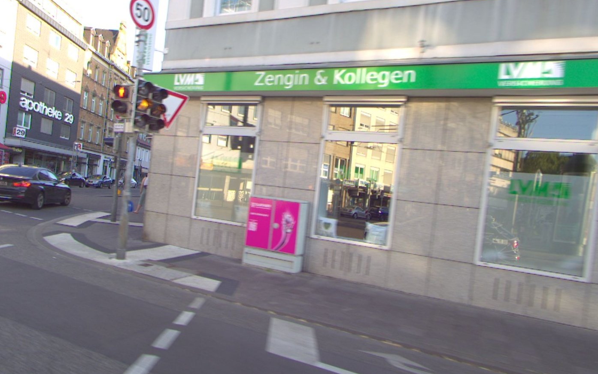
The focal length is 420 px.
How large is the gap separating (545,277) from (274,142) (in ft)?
16.5

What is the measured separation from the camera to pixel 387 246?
774cm

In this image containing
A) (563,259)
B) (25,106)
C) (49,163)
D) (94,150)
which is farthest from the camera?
(94,150)

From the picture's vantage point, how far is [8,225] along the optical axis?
379 inches

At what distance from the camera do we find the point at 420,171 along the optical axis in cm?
748

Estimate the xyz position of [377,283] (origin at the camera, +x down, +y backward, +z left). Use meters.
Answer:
(1.65, -7.61, -1.36)

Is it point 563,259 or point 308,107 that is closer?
point 563,259

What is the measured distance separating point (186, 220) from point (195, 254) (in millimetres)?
847

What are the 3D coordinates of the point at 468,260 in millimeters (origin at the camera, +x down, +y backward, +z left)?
(1155, -7130, -2716)

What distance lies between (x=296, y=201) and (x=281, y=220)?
1.51 feet

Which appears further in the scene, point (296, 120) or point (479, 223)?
point (296, 120)

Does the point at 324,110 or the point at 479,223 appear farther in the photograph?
the point at 324,110

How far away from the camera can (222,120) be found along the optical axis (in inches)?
394

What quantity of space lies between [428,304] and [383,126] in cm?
447

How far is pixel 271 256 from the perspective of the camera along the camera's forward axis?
7996 mm

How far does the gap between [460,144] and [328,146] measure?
2379 mm

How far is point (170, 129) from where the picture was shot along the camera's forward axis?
808 centimetres

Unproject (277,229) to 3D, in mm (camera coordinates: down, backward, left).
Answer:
(762, -7968, 413)

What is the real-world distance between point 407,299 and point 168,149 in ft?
19.4

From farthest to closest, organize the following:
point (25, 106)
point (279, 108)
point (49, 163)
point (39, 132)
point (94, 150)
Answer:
point (94, 150), point (49, 163), point (39, 132), point (25, 106), point (279, 108)

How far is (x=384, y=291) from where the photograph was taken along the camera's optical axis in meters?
7.38

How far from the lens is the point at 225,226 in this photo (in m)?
8.83

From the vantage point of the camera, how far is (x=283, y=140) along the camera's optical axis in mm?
8454
